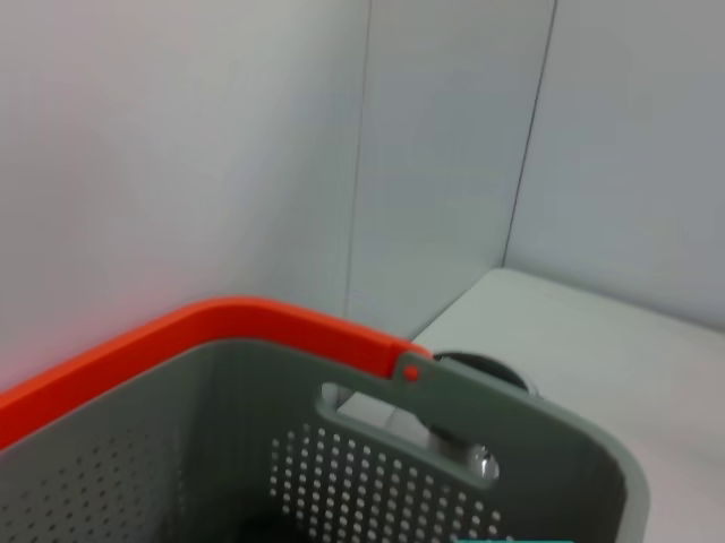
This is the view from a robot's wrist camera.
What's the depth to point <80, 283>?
~340 mm.

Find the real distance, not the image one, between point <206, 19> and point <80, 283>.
~148 mm.

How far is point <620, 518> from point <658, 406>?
~405 mm.

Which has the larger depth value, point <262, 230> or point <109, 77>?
Point <262, 230>.

